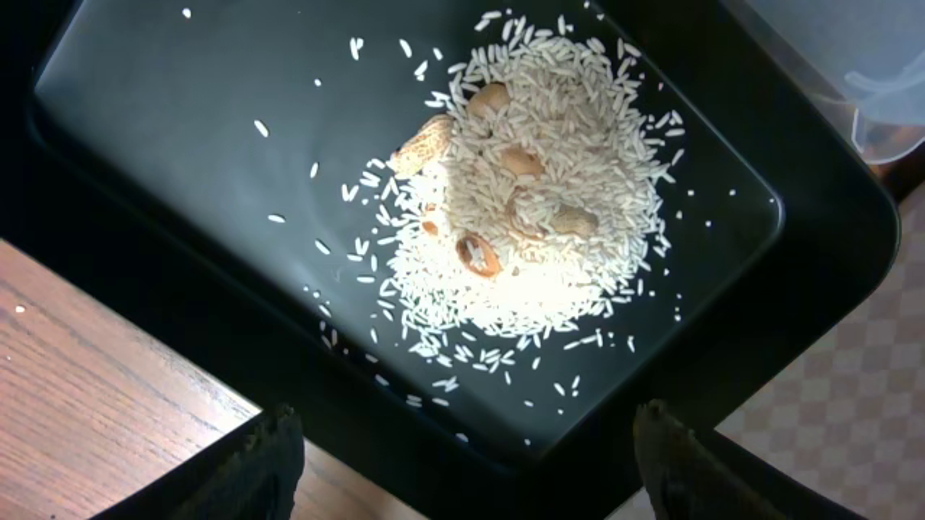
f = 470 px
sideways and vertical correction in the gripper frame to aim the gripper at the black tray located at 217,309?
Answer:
9.3 cm left / 2.2 cm down
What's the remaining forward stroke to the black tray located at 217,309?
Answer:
approximately 7.8 cm
